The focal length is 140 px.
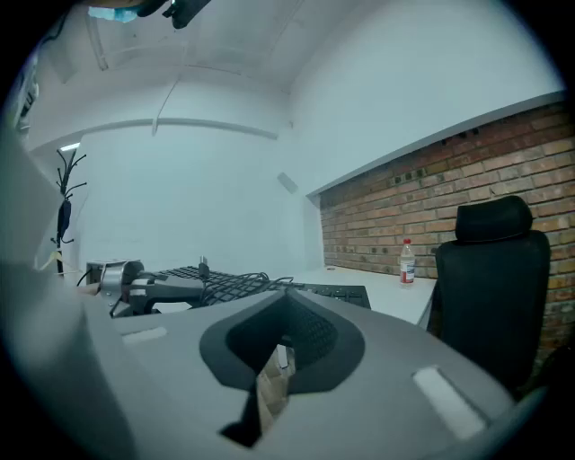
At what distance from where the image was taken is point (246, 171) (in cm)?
126.4

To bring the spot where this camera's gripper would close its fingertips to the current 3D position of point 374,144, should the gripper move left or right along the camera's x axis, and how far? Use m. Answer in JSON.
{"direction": "right", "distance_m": 0.545}

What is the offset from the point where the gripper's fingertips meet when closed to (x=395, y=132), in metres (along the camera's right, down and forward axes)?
(0.616, -0.584, 0.448)

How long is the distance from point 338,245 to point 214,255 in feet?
3.565

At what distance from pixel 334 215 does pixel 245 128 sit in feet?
4.376

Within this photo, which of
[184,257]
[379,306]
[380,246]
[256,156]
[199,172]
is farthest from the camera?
[256,156]

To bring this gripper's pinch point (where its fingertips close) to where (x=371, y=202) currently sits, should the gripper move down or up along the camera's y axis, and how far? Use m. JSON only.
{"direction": "up", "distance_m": 0.225}

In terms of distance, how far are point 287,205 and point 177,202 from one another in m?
1.042

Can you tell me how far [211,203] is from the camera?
3.576 ft

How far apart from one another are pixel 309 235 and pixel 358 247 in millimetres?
474

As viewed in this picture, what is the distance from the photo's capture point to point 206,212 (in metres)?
1.063

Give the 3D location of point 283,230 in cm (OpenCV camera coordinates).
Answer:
(-4.6, 4.2, 133.6)

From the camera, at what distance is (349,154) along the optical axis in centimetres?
85.8

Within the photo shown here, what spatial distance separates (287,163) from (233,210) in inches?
29.42

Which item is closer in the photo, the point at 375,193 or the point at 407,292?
the point at 407,292

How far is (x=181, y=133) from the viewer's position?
99.3cm

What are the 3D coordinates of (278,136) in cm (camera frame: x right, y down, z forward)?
(-10.8, -106.9, 143.4)

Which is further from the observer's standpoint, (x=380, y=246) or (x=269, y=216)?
(x=269, y=216)

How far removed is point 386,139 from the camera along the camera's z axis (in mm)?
611

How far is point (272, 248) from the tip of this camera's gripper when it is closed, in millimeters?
1175

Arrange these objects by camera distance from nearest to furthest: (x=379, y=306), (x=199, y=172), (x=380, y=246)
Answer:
(x=379, y=306)
(x=380, y=246)
(x=199, y=172)

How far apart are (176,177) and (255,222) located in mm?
842

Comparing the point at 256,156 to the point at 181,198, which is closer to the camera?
the point at 181,198

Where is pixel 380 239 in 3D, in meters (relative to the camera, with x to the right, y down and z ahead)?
(0.637, 0.091, 0.829)

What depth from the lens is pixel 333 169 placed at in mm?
1001

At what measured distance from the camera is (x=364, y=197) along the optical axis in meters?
0.942

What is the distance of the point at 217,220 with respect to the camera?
109.7 centimetres
